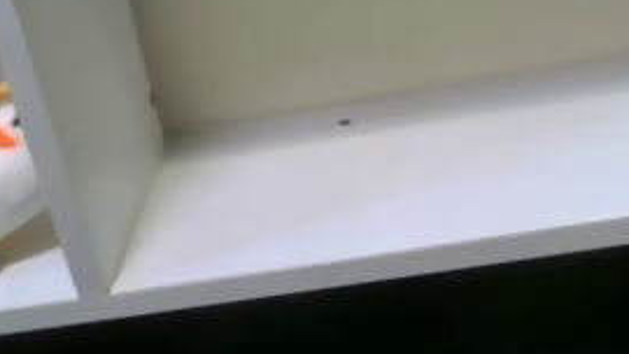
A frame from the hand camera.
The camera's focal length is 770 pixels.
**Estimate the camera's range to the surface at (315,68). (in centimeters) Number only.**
48.3

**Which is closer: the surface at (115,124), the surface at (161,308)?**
surface at (161,308)

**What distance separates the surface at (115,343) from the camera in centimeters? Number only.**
44.1

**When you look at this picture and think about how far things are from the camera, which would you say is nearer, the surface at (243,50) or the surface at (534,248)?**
surface at (534,248)

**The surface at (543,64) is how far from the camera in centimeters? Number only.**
49.1

